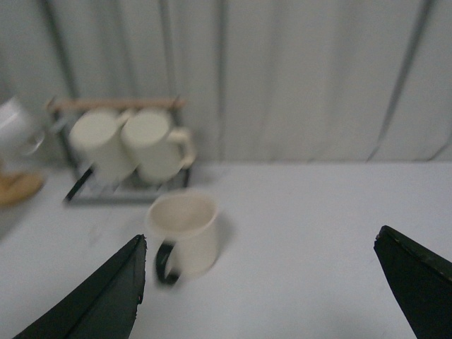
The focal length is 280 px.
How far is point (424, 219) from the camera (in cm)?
48.3
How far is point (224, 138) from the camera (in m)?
0.60
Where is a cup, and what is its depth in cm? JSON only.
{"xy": [181, 219], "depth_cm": 43.7}
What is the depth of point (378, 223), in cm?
47.8
